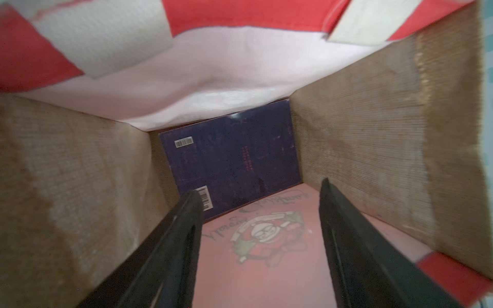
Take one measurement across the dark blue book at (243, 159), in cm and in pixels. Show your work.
Physical span ≈ 18.6 cm
Endpoints: (174, 178), (295, 146)
Span in pixels = √((295 − 174)² + (178 − 146)²) = 125 px
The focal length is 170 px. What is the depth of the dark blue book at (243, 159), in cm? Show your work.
Distance from the camera = focal length × physical span / span in pixels = 170 × 18.6 / 125 = 25.3 cm
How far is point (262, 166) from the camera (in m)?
0.270
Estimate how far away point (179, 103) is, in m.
0.137
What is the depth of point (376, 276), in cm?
5.4
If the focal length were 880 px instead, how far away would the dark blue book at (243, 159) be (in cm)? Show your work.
Distance from the camera = focal length × physical span / span in pixels = 880 × 18.6 / 125 = 130.9 cm
